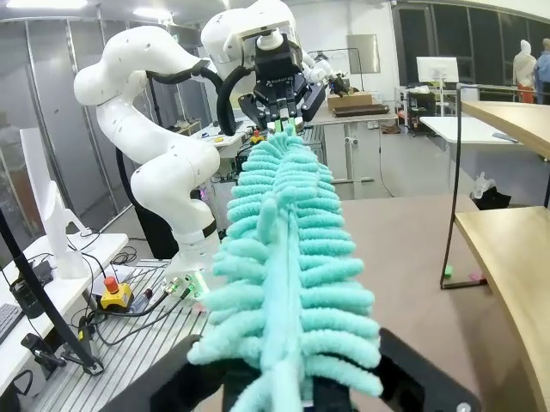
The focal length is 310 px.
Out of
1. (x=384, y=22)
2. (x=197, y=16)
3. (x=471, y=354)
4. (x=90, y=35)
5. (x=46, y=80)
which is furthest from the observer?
(x=384, y=22)

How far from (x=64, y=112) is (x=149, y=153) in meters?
2.856

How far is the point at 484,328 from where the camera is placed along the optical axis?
406mm

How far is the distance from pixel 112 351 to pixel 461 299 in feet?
2.636

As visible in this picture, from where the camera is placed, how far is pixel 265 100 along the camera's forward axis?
43.6 centimetres

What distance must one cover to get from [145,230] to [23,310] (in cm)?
169.9

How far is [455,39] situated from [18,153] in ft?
25.084

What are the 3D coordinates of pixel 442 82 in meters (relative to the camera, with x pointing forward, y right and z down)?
(4.349, 2.815, -2.209)

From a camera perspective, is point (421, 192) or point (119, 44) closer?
point (119, 44)

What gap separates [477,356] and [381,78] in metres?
6.022

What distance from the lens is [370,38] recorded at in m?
5.065

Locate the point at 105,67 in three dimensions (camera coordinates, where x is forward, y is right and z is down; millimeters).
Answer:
(581, -392, -339)

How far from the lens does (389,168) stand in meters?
3.422

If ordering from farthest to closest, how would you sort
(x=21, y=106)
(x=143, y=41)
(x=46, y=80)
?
(x=46, y=80) → (x=21, y=106) → (x=143, y=41)

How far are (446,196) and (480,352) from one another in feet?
1.834

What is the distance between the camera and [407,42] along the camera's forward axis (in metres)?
5.226

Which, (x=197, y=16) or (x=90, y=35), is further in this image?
(x=197, y=16)

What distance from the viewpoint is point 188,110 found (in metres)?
4.931

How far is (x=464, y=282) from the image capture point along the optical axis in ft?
1.659

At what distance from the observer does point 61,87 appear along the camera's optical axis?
249.1 centimetres

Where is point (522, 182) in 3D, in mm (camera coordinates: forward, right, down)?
(2250, 2342, -298)

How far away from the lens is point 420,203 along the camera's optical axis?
816 mm
